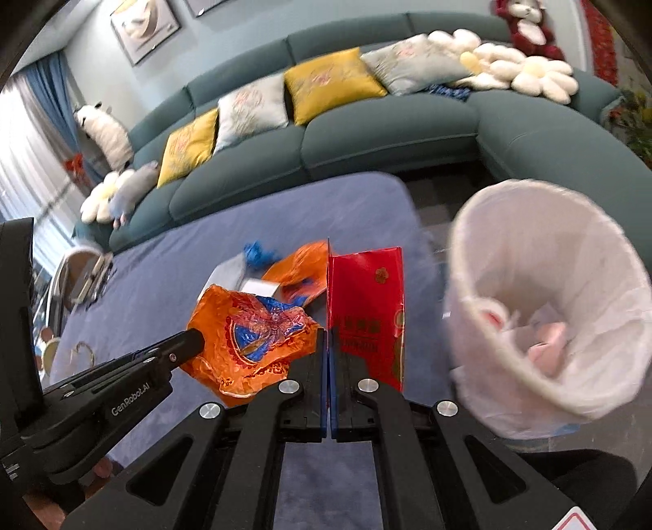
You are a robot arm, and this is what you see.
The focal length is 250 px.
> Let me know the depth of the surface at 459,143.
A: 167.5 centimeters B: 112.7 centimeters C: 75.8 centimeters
C
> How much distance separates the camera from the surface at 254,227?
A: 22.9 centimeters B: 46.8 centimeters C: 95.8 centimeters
B
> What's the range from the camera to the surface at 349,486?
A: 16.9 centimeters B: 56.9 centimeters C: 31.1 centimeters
A
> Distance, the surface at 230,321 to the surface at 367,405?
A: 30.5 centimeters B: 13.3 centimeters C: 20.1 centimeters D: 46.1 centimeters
B
